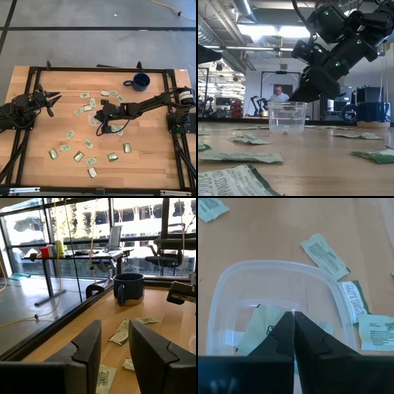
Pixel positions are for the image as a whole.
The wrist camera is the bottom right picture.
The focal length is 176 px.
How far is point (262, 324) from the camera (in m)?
0.150
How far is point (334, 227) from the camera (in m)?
0.228
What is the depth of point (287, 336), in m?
0.074
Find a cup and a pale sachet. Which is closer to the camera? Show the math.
Cup: at (258, 284), depth ≈ 17.0 cm
Pale sachet: at (258, 329), depth ≈ 14.7 cm
Depths: 14.7 < 17.0
Closer to the camera: pale sachet
